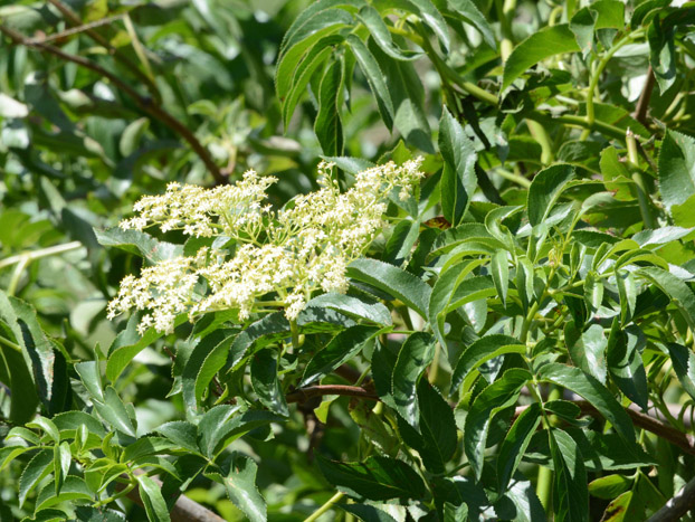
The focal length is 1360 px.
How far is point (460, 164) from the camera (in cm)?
73.0
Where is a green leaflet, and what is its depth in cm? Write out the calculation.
Position in the image: (456, 169)
Opposite edges: (446, 108), (458, 224)
Span in pixels = sqrt((458 - 446)^2 + (224 - 108)^2) = 117 px
Physical span ≈ 6.2 cm
Depth = focal length * physical span / span in pixels = 1360 * 6.2 / 117 = 72.1 cm
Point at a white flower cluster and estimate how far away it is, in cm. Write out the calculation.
Position in the image: (260, 244)
Opposite edges: (108, 304), (421, 177)
Span in pixels = sqrt((421 - 108)^2 + (304 - 177)^2) = 338 px
Physical span ≈ 17.2 cm
Depth = focal length * physical span / span in pixels = 1360 * 17.2 / 338 = 69.2 cm
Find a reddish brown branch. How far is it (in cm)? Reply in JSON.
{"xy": [659, 430], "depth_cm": 74.9}
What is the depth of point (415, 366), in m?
0.655
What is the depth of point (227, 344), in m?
0.670
